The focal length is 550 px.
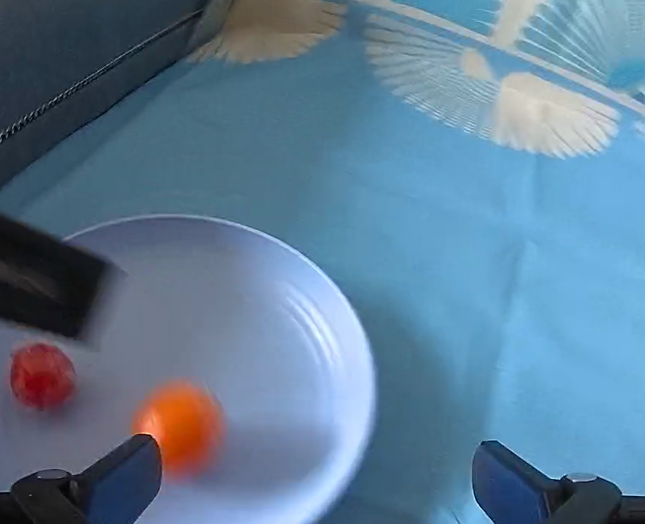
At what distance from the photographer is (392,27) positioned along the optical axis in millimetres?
546

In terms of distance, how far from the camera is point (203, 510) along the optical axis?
0.208 meters

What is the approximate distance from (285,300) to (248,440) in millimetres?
80

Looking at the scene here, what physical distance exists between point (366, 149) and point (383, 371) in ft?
0.650

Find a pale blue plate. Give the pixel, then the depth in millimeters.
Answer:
(322, 323), 275 millimeters

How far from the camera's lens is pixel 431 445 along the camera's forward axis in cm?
25.3

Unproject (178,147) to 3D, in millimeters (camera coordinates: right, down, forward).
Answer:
(-104, -84, 388)

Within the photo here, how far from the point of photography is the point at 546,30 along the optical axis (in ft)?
1.651

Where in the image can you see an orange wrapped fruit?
[181,421]

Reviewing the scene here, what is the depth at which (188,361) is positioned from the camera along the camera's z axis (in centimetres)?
26.2

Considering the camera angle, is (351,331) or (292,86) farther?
(292,86)

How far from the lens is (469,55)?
0.536 metres

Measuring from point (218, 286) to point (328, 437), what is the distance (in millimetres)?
104

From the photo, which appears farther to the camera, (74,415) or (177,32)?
(177,32)

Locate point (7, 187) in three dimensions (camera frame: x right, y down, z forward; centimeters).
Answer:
(-22.0, -5.7, 34.3)

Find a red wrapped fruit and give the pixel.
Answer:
(43, 375)

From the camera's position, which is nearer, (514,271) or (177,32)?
(514,271)

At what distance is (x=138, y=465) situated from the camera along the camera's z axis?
111 mm

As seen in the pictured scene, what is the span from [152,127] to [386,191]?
0.181m

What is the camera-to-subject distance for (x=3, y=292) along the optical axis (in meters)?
0.111
